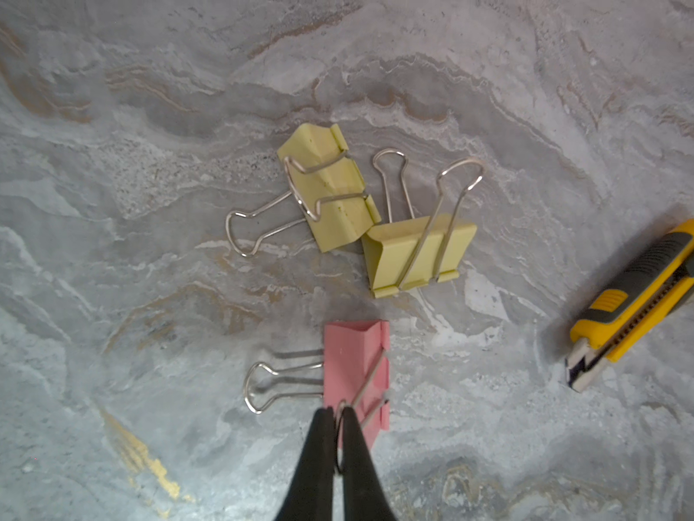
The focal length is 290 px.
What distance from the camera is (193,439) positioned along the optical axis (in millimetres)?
128

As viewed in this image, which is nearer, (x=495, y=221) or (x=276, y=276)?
(x=276, y=276)

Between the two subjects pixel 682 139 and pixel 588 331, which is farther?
pixel 682 139

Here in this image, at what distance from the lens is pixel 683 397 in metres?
0.217

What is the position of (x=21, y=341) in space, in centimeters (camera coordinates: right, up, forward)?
(-13.0, -3.0, 11.2)

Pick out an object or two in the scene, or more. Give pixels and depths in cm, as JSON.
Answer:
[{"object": "yellow-and-black utility knife", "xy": [645, 297], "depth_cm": 18.5}, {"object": "pink binder clip", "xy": [354, 364], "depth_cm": 13.5}]

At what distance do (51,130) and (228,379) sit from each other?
123 mm

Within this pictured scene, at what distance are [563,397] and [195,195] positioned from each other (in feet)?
0.778

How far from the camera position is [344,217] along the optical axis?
0.430 feet

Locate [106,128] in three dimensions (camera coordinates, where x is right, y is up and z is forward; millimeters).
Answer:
(-104, 53, 122)

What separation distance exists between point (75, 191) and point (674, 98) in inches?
15.17

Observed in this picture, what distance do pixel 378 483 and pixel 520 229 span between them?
167 mm

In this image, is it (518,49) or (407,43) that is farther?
(518,49)

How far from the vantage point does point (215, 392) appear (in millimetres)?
131

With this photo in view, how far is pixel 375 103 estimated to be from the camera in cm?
15.7

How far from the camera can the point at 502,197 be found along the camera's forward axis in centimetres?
17.8

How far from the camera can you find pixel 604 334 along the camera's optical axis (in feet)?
0.576

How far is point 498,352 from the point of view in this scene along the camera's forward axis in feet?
0.572
